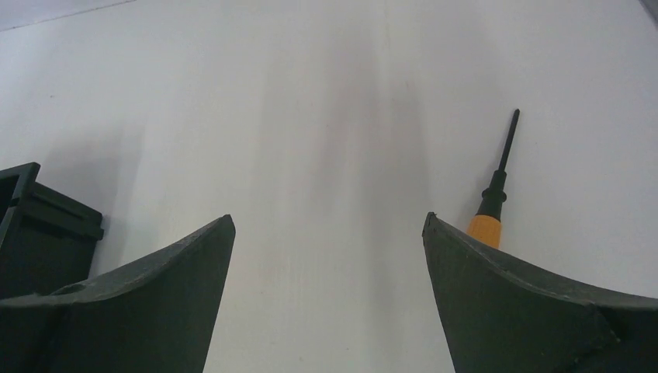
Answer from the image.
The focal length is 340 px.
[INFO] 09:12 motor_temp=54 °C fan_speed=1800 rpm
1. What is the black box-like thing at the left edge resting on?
It is resting on a pale, plain surface that looks like a tabletop.
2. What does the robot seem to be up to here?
Possibly getting ready to pick up a tool
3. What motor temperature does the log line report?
The log line reports a motor temperature of 54 °C.
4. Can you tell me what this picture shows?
A gripper's two dark fingers reach over a pale surface, with an orange and black screwdriver on the right and part of a black container on the left.
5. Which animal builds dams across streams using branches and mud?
Beavers build dams across streams using branches and mud.
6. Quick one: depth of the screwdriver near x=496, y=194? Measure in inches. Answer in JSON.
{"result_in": 8.8}
